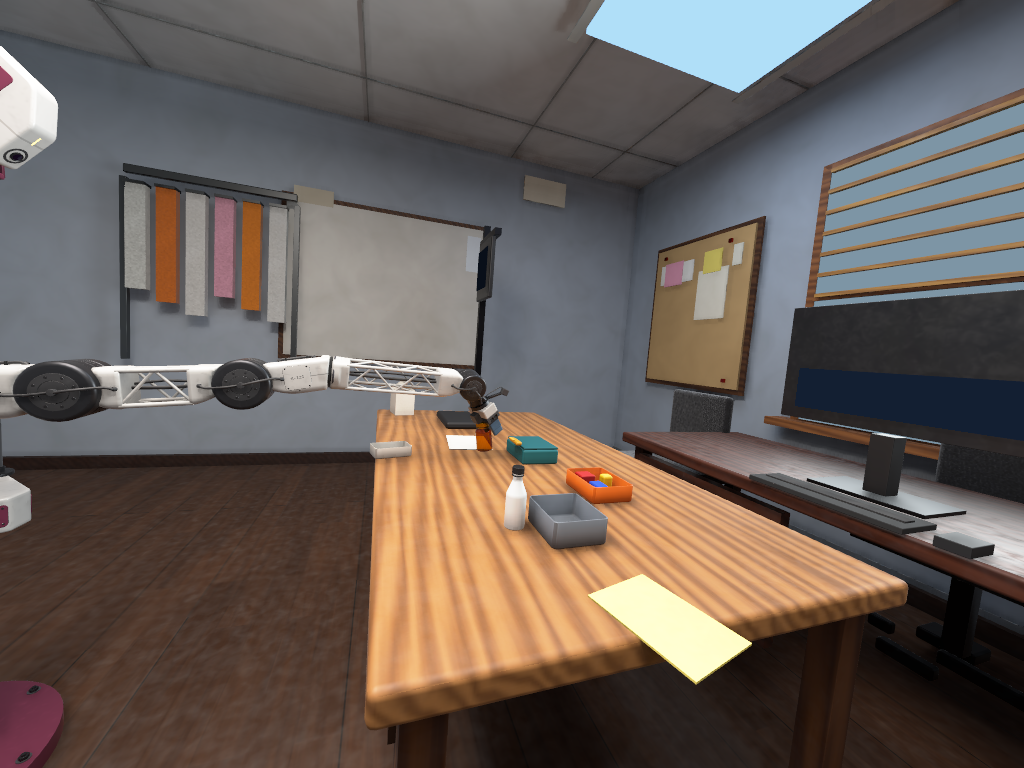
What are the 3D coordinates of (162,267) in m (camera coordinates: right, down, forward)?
(-2.589, -0.863, 2.858)

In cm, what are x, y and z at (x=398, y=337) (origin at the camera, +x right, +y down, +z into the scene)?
(-104.9, -43.0, 356.6)

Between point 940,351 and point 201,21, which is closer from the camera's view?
point 940,351

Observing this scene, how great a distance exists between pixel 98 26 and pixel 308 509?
133.78 inches

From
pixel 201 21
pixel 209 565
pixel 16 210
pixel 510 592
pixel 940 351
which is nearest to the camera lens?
pixel 510 592

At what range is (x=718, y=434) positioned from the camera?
2.084 metres

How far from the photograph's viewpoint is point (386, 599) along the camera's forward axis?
0.559 metres

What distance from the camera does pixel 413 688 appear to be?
0.423 metres

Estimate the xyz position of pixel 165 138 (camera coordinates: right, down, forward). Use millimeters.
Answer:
(-2615, -1853, 2912)

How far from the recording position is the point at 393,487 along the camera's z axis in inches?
39.18

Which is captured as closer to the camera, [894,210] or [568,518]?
[568,518]

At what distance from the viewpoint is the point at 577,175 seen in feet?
13.145

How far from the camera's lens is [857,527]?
99.8cm

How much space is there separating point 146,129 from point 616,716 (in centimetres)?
454.6

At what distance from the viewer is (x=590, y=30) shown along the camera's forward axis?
7.084 ft

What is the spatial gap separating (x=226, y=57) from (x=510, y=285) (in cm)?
264.2

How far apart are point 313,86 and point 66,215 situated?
200.2cm

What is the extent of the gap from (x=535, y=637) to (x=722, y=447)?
155.3 centimetres

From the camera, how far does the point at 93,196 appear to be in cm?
281.4

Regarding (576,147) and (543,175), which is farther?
(543,175)

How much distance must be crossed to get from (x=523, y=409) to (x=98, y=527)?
3.128 metres

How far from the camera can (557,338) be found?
412.2 centimetres

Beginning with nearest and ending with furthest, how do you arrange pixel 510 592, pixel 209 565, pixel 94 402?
pixel 510 592 → pixel 94 402 → pixel 209 565
